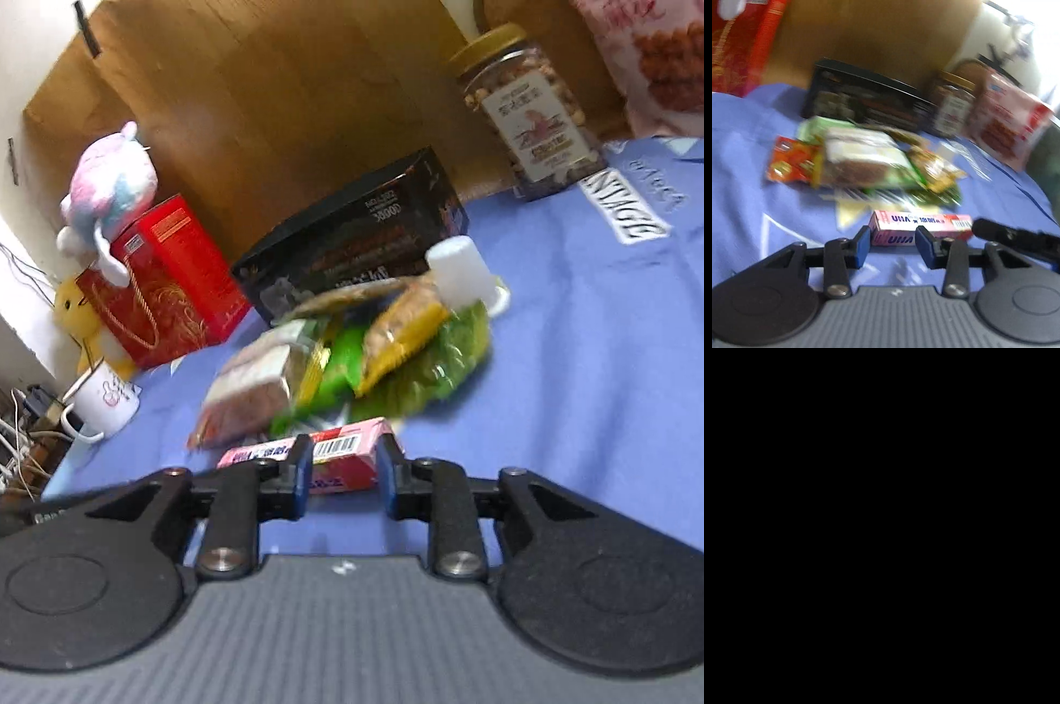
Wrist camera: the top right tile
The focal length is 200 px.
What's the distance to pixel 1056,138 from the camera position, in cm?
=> Roughly 49.4 centimetres from the viewpoint.
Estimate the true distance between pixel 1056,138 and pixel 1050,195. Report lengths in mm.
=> Just about 202 millimetres.
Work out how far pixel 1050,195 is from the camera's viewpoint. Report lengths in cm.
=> Approximately 51.7 centimetres.
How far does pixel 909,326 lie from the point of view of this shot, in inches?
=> Depth: 1.6 inches.
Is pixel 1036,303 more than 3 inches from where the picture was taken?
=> nope
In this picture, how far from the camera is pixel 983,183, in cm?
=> Roughly 33.7 centimetres from the viewpoint.
